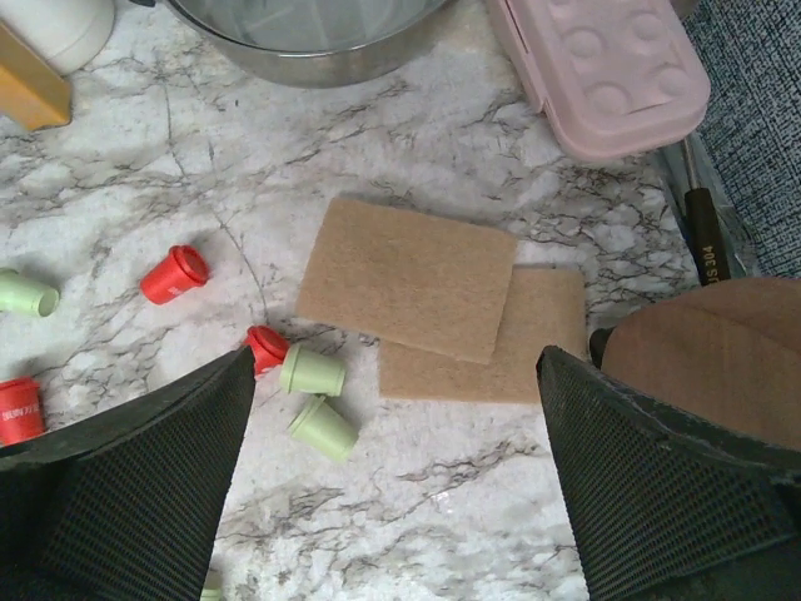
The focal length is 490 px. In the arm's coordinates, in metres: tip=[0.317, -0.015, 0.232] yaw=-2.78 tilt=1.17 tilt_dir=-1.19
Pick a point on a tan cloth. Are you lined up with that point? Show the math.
Tan cloth: at (418, 281)
Where the gripper would land, going straight down: (412, 415)
Error right in the image ≈ 0.006 m
Error up in the image ≈ 0.095 m
Image right, in the arm's axes = (cos(yaw), sin(yaw)) = (cos(-2.78), sin(-2.78)) = (-0.935, -0.354)
Image up, in the arm's axes = (-sin(yaw), cos(yaw)) = (0.354, -0.935)
Move = error right × image right + error up × image up = 0.006 × (-0.935, -0.354) + 0.095 × (0.354, -0.935) = (0.028, -0.091) m
Goal = tip + move = (0.317, -0.015) + (0.028, -0.091) = (0.345, -0.106) m
Distance to move = √(0.028² + (-0.091)²) = 0.095 m
Lined up (within 0.02 m)? 0.095 ≥ 0.02, so no
